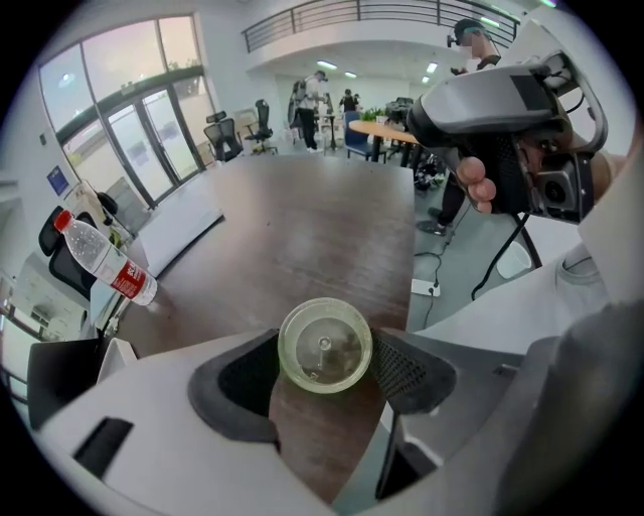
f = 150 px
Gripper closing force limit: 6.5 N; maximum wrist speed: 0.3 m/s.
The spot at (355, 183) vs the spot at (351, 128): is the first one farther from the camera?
nope
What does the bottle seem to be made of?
It seems to be made of clear plastic.
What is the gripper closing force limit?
6.5 N
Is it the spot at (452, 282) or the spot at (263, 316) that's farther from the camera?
the spot at (452, 282)
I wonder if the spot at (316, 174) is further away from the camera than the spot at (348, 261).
yep
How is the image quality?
It is a bright, wide fisheye view with dark corners and a slightly soft background.
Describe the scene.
A gripper holds a round, clear container with a pale rim above a dark brown table, where a plastic bottle with a red cap and label also stands. At the right, a hand holds a grey and black device. Behind are office chairs, a round table, several people, large windows with glass doors, and an upper balcony with a railing.
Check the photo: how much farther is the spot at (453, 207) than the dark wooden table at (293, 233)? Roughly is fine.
31 inches
